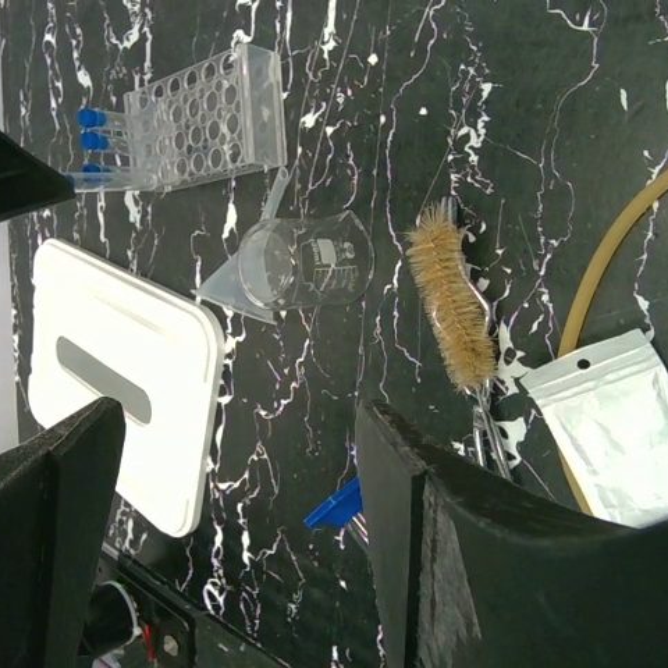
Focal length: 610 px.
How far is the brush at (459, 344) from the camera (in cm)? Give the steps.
True span ~ 2.7 cm
Edges: (440, 351), (490, 334)
Apparent span = sqrt((490 - 440)**2 + (351 - 334)**2) = 53 px
Depth = focal length * true span / apparent span = 610 * 2.7 / 53 = 31.1 cm
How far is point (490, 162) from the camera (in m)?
0.317
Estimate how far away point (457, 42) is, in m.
0.322
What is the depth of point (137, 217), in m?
0.535
